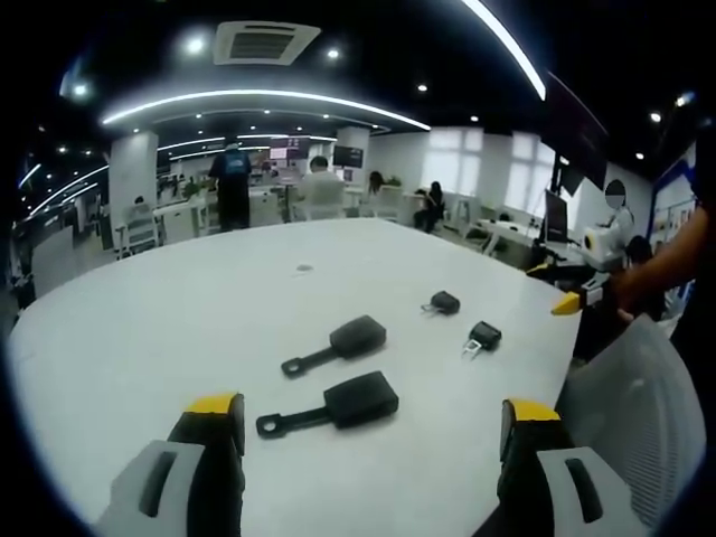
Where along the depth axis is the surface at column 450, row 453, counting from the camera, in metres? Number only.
0.20

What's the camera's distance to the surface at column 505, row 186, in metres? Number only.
4.26

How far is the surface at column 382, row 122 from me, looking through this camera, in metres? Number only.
5.19

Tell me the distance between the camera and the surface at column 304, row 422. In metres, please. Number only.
0.22

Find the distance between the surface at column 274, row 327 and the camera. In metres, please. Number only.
0.37

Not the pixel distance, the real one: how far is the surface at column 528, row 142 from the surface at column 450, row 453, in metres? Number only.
5.83

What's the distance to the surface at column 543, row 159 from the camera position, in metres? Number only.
3.43

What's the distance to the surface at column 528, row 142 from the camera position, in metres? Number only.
3.53

